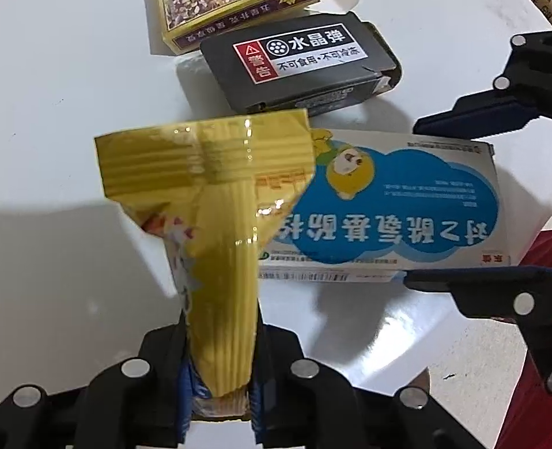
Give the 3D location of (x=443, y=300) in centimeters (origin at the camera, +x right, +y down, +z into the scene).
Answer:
(9.8, 4.3, 18.5)

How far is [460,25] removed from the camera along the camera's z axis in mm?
247

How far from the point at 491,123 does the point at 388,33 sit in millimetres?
130

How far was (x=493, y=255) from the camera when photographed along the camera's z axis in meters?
0.128

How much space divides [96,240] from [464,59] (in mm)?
291

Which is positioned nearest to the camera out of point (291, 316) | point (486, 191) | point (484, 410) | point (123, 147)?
point (123, 147)

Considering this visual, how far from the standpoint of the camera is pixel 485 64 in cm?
24.0

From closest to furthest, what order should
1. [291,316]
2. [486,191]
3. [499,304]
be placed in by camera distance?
[499,304], [486,191], [291,316]

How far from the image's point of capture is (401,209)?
134mm

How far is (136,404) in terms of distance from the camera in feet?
0.221

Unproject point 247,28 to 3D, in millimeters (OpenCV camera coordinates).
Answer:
(-12, -106, 170)

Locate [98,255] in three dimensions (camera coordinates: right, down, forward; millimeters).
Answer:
(-84, 16, 154)

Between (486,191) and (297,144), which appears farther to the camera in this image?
(486,191)

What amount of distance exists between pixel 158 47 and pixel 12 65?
4.03 inches

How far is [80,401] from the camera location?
6.6 centimetres

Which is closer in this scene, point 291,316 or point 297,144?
point 297,144

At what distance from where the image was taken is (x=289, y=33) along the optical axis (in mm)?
173

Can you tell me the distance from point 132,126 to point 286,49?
3.63 inches

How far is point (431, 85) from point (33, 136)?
0.845 ft

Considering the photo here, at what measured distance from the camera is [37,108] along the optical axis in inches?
6.43

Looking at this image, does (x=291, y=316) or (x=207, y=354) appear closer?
(x=207, y=354)

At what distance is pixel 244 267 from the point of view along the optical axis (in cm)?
6.5

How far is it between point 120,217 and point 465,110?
0.553 ft
